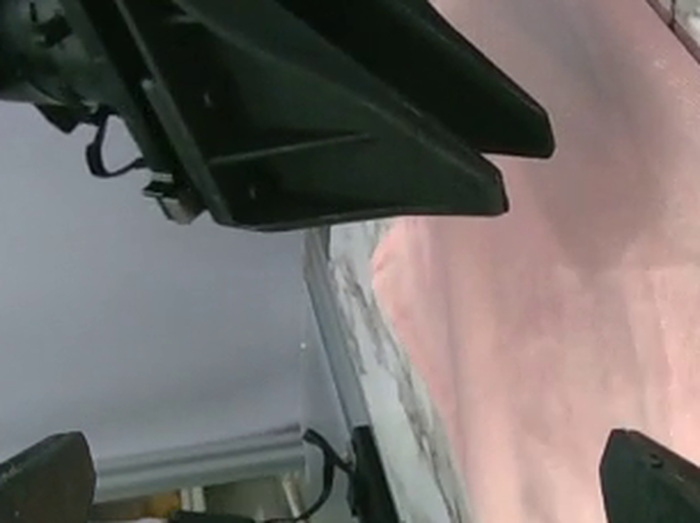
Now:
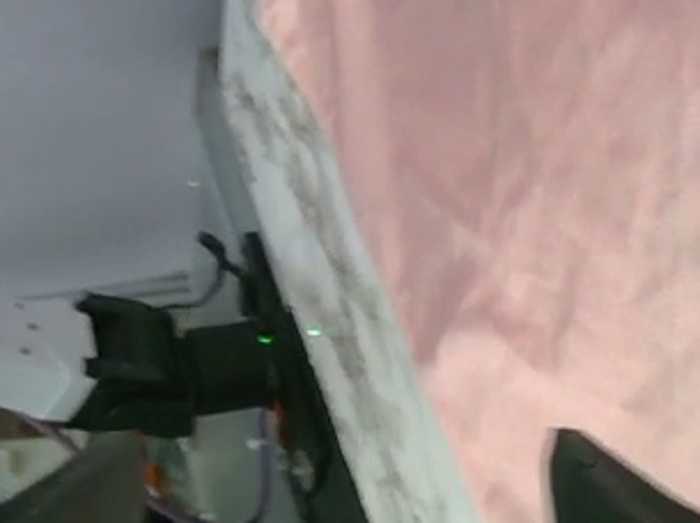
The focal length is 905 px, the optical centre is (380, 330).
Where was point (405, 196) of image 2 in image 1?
[534, 498]
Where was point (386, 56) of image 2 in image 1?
[509, 330]
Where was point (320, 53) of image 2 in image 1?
[432, 286]
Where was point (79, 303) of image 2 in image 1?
out of view
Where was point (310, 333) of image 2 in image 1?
out of view
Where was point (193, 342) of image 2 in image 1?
out of view
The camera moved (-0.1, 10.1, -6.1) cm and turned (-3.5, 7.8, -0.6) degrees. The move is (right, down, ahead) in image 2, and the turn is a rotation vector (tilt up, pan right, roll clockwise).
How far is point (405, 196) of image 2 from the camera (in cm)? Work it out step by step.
Match in image 1: (534, 498)
Lens distortion: small
With the camera's turn undone = (534, 498) rotated by (3.5, -7.8, 0.6) degrees = (407, 440)
Parallax in y = 440 − 196 = 244 px
Pixels from centre = 440 − 330 = 110 px
Depth = (focal length × move down − pixels from centre × move ahead) / parallax = (905 × 10.1 − 110 × (-6.1)) / 244 = (9140.5 − (-671)) / 244 = 9811.5 / 244 = 40.2 cm
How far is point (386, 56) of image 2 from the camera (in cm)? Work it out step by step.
Match in image 1: (509, 330)
Lens distortion: small
With the camera's turn undone = (509, 330) rotated by (3.5, -7.8, 0.6) degrees = (385, 276)
Parallax in y = 276 − 56 = 220 px
Pixels from centre = 276 − 330 = -54 px
Depth = (focal length × move down − pixels from centre × move ahead) / parallax = (905 × 10.1 − (-54) × (-6.1)) / 220 = (9140.5 − 329.4) / 220 = 8811.1 / 220 = 40.1 cm
